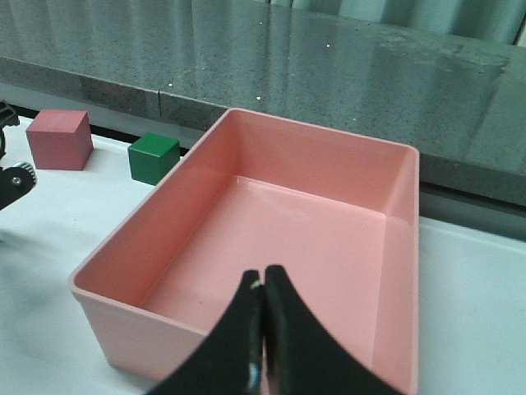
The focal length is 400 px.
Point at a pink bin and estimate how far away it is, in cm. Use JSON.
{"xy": [316, 201], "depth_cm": 53.8}
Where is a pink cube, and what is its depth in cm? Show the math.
Pixel: (59, 133)
Opposite edges: (59, 109), (59, 169)
Apparent span = 169 - 109 = 60 px
Real span ~ 8.1 cm
Depth = focal length * real span / apparent span = 400 * 8.1 / 60 = 54.0 cm
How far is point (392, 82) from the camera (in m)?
0.679
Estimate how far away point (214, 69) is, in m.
0.642
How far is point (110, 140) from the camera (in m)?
0.621
